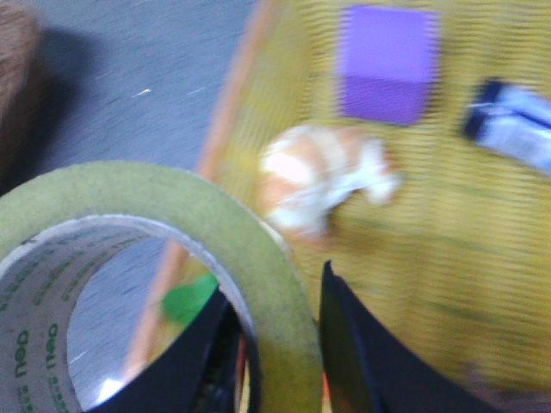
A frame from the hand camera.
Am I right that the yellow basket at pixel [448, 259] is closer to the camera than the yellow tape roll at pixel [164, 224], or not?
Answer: No
